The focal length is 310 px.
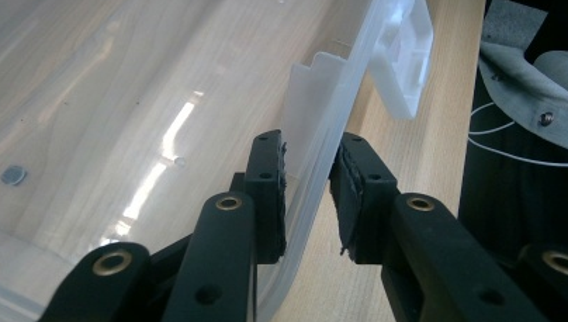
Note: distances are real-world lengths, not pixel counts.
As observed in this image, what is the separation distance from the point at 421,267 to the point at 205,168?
0.148 m

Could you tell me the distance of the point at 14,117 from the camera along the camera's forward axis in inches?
7.38

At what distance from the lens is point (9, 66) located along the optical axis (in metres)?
0.202

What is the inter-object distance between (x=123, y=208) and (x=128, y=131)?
1.98 inches

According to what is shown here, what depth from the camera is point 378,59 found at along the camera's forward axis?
12.3 cm

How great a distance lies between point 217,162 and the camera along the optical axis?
0.188 meters

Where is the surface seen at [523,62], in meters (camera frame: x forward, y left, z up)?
(0.278, -0.221, 0.091)

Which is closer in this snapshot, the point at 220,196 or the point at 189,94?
the point at 220,196

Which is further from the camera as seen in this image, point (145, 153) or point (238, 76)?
point (238, 76)

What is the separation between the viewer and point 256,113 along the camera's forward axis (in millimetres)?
206

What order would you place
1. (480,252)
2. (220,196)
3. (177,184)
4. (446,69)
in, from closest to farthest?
(480,252) < (220,196) < (177,184) < (446,69)

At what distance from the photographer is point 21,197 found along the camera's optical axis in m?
0.168

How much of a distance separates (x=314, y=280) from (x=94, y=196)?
0.132 meters

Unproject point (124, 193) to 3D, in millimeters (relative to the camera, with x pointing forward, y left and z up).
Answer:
(175, 92, -19)

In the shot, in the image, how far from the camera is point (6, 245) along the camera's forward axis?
15.7 centimetres

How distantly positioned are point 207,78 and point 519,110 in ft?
0.855

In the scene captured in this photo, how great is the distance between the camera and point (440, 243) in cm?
6.1

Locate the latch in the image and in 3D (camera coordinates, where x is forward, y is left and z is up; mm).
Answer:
(409, 56), at (158, -66, 54)
